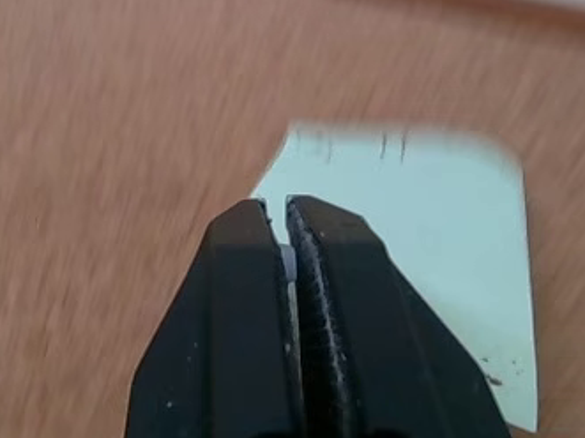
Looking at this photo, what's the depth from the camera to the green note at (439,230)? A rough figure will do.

14 centimeters or so.

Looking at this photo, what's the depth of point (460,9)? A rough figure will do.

20 centimeters or so.

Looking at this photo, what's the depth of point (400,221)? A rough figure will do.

14 centimeters or so.

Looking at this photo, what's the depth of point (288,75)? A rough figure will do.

18 centimeters or so.

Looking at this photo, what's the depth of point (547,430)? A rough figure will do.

12 centimeters or so.

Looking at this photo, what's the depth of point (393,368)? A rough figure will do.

7 centimeters or so.

